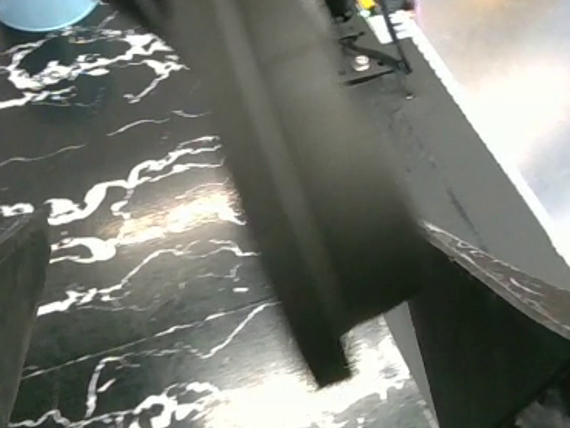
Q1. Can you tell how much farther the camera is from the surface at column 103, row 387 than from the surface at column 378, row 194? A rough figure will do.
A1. about 31 cm

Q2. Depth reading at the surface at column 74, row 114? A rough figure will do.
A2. about 50 cm

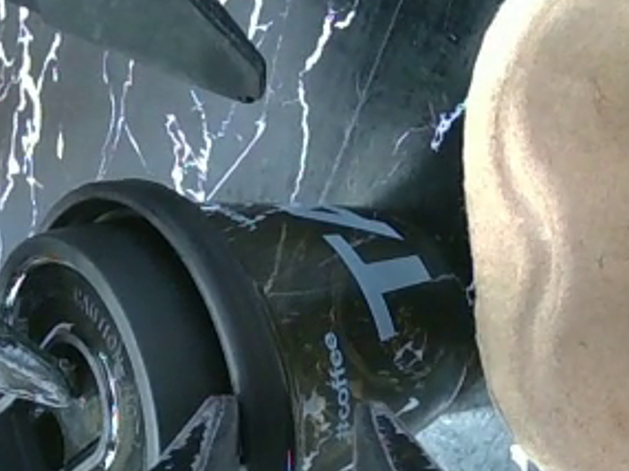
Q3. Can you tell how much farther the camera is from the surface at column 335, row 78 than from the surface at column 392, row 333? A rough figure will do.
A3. about 7 cm

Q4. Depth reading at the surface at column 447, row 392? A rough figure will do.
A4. about 22 cm

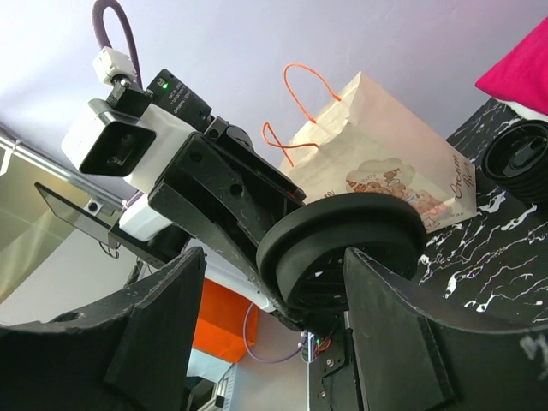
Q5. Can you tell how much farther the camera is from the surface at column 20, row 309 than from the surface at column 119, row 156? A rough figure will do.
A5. about 144 cm

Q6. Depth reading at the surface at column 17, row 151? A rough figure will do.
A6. about 83 cm

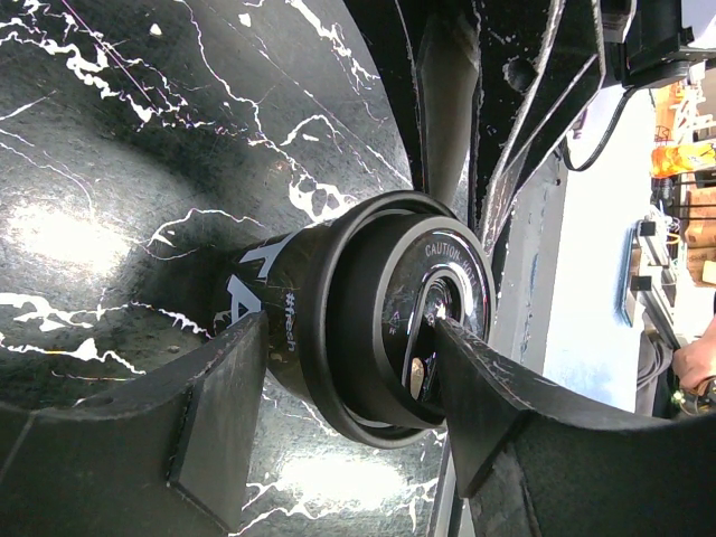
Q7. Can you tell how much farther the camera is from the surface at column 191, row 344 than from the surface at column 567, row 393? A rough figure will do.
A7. about 11 cm

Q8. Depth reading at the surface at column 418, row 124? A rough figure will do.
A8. about 15 cm

